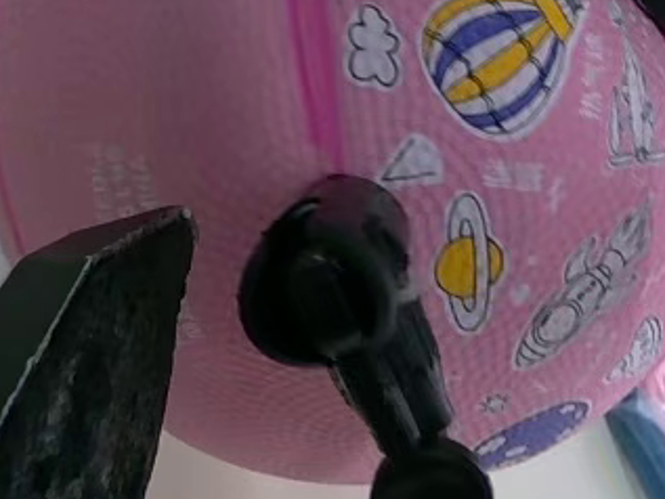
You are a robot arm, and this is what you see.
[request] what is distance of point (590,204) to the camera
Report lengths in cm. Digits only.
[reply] 11.1
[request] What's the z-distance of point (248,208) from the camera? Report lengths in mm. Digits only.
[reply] 104
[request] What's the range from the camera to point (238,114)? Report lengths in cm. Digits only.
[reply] 10.2
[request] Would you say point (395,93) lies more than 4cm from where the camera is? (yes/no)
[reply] Yes
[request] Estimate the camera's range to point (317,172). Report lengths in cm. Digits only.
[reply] 10.1
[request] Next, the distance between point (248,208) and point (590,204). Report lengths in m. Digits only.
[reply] 0.047
